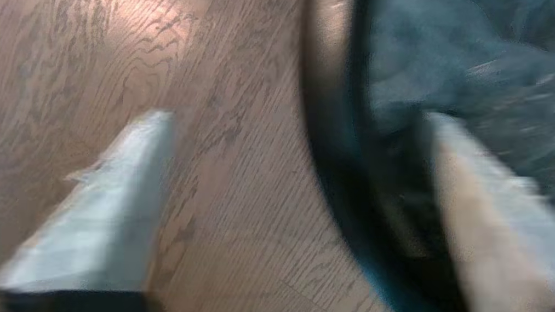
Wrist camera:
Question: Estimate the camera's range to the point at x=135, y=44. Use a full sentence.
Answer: The camera is separated from the point at x=135, y=44 by 492 mm.

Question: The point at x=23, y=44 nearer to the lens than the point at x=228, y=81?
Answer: no

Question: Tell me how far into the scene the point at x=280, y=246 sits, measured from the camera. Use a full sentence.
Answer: The photo places the point at x=280, y=246 at a depth of 458 mm.

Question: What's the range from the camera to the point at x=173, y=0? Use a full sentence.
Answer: From where the picture was taken, the point at x=173, y=0 is about 469 mm away.

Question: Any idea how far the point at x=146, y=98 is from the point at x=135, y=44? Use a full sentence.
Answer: The distance separating the point at x=146, y=98 and the point at x=135, y=44 is roughly 81 mm.

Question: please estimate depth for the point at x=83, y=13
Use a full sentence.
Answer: The estimated depth of the point at x=83, y=13 from the camera is 512 mm.

